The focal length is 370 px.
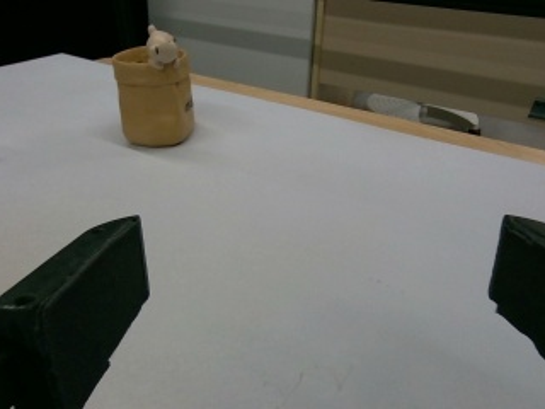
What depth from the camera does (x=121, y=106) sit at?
347 mm

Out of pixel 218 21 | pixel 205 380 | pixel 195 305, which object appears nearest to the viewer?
pixel 205 380

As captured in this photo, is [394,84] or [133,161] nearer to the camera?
[133,161]

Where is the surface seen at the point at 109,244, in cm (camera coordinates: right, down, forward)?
(-3.4, 0.8, 7.8)

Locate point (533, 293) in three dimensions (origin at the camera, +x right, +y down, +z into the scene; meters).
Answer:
(0.056, 0.019, 0.077)

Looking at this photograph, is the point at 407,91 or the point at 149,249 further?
the point at 407,91

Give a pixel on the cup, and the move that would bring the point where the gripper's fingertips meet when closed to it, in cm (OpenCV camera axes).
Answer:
(155, 96), offset (-11.7, -10.3, 22.3)

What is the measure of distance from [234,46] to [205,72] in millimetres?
206

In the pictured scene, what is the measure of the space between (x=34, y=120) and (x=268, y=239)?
322 mm

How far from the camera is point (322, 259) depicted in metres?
0.24

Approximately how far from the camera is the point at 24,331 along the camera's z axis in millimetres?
58

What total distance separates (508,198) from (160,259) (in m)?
0.28

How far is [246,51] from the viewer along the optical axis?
1.56 m

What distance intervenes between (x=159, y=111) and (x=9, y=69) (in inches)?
15.18

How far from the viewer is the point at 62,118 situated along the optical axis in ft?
1.36

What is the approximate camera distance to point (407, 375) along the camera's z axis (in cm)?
17.4

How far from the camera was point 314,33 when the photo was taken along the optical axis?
4.672 ft

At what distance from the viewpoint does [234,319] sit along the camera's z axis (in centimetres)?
20.0
